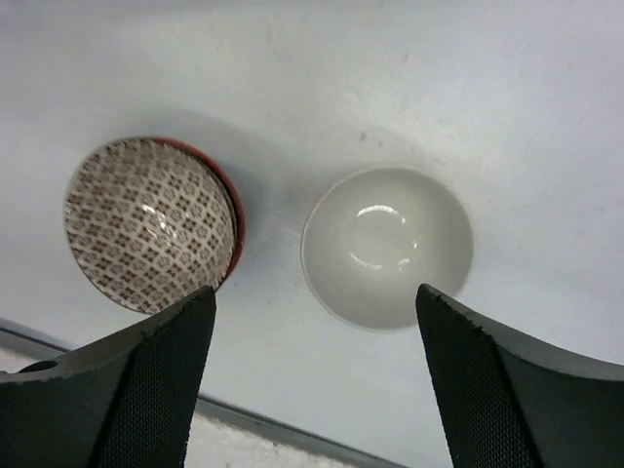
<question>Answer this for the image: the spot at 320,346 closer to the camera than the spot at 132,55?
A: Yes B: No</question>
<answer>B</answer>
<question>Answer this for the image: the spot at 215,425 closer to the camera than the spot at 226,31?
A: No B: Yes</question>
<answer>A</answer>
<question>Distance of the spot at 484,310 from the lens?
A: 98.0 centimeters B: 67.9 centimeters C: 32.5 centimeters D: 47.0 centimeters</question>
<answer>C</answer>
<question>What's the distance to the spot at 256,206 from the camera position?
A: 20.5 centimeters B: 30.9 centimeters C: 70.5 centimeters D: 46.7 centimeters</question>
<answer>B</answer>
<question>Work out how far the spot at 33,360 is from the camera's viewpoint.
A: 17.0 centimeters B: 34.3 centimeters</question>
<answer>B</answer>
